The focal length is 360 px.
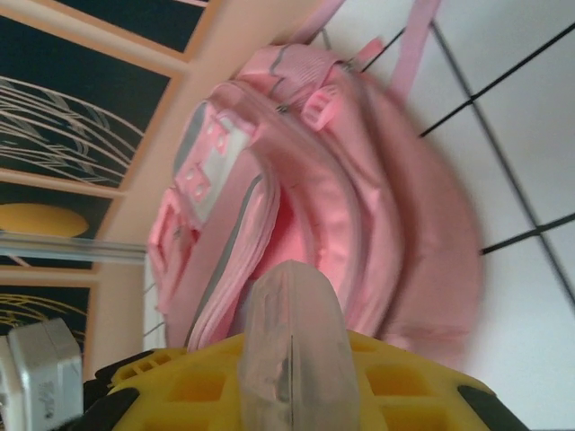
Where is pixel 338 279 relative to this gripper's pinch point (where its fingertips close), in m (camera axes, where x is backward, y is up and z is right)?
(-0.122, -0.002, 0.029)

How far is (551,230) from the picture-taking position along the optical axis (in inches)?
7.63

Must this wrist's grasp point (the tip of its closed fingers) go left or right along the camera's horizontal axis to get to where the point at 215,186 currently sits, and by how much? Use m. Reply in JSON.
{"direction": "left", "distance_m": 0.072}

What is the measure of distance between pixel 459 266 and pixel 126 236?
83.4 centimetres

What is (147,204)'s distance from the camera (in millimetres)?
751

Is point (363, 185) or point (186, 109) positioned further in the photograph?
point (186, 109)

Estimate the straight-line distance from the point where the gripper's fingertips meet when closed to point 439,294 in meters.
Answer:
0.14

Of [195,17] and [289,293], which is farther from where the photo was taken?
[195,17]

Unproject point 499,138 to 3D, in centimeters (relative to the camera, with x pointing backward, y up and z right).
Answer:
(-22.3, 5.1, 13.5)

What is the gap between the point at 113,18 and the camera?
0.39 metres

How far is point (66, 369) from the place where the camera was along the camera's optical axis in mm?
170

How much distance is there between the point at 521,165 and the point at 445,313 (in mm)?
100

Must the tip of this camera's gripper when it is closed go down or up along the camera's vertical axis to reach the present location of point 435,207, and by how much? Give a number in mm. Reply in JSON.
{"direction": "up", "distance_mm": 41}

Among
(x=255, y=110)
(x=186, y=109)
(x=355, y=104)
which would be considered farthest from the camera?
(x=186, y=109)

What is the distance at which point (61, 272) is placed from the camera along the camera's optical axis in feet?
2.73

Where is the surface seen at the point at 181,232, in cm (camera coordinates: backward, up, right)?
(-39.4, -1.4, -11.8)

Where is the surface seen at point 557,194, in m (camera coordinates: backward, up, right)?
(-0.194, 0.014, 0.149)

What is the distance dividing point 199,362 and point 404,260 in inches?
6.34

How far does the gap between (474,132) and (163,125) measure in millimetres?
453

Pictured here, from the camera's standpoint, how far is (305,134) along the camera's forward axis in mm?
279

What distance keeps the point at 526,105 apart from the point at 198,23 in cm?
35.5

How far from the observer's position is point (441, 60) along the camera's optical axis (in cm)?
26.5

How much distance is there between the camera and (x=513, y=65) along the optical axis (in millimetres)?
222

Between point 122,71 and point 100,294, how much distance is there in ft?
1.97

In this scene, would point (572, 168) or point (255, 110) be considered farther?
point (255, 110)

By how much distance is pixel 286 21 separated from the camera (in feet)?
1.35

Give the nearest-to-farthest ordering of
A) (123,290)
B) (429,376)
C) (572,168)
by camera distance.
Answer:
(429,376) < (572,168) < (123,290)
